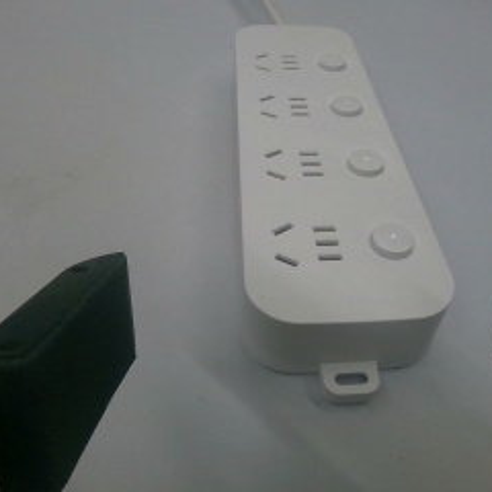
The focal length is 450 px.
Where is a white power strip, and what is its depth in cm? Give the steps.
Pixel: (333, 193)
Opposite edges: (242, 215), (423, 209)
Size in the image = sqrt((423 - 242)^2 + (215 - 209)^2) = 181 px
Physical size: about 6.6 cm
Distance = focal length * physical size / size in the image = 450 * 6.6 / 181 = 16.4 cm
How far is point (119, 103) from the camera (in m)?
0.251
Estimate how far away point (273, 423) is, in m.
0.140
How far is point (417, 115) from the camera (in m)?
0.264
